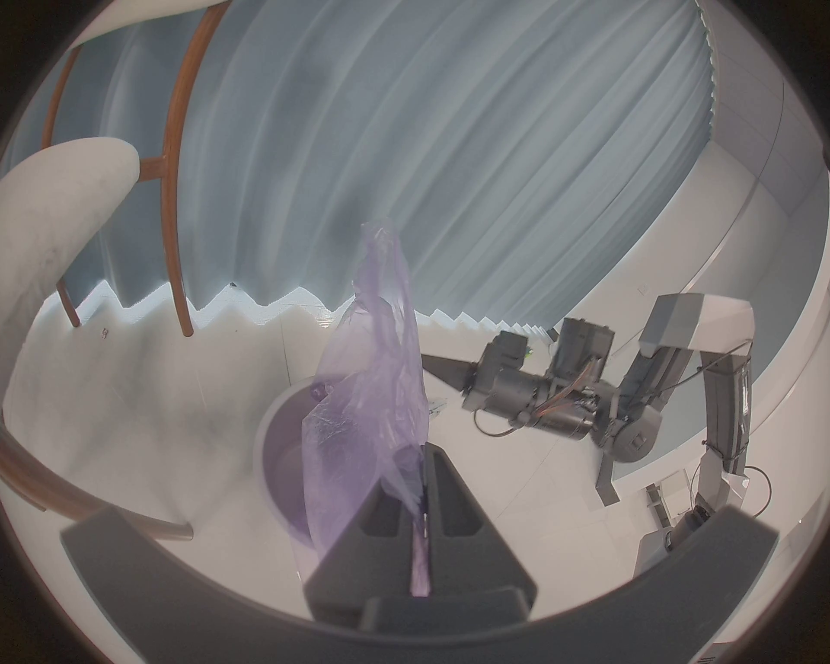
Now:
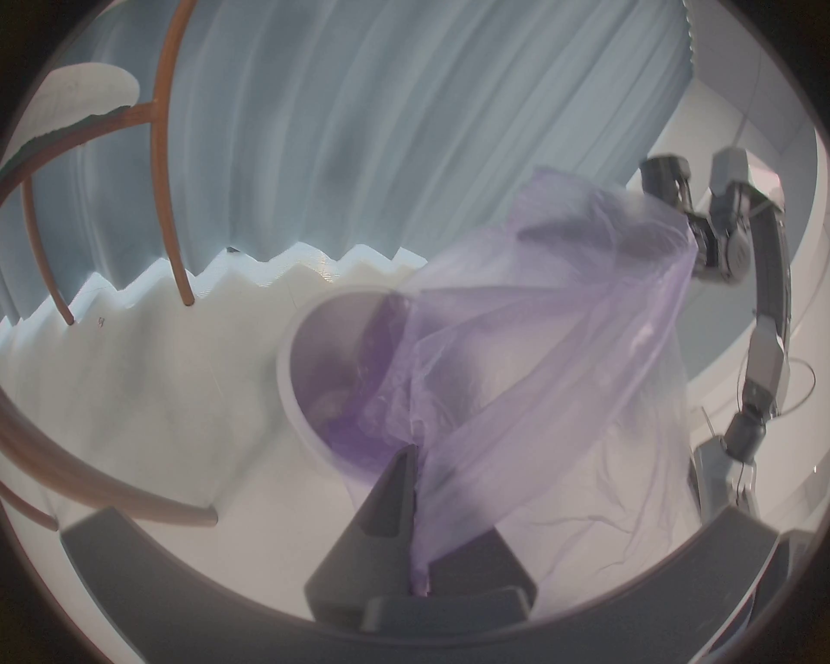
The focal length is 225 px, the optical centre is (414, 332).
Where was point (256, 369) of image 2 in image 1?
[241, 410]
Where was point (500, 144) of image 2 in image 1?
[502, 214]
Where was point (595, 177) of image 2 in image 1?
[597, 243]
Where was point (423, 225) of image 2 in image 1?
[419, 282]
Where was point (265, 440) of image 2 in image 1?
[241, 476]
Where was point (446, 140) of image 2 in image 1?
[447, 210]
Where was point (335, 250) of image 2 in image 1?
[331, 301]
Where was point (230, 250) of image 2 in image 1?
[232, 286]
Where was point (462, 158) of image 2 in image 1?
[463, 224]
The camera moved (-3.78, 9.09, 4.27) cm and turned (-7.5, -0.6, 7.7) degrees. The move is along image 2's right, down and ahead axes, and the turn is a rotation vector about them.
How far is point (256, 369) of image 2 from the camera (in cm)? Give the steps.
Same point in image 1: (241, 410)
Lens distortion: too large to triangulate
Depth: about 38.5 cm
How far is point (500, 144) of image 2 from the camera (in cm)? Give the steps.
Same point in image 1: (502, 214)
Lens distortion: too large to triangulate
Depth: about 56.6 cm
